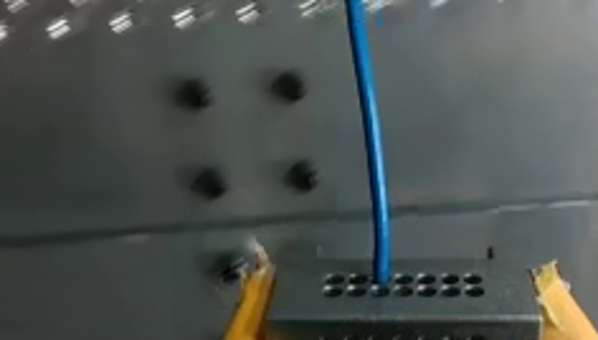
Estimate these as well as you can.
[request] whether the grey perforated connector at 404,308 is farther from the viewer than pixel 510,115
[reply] no
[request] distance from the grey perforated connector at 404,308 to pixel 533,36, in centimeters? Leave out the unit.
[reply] 14.2
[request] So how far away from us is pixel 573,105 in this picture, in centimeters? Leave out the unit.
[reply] 23.7
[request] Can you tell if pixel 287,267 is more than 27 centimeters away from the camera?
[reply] no
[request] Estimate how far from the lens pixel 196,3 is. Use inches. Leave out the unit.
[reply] 9.6
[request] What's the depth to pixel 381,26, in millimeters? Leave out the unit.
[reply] 239
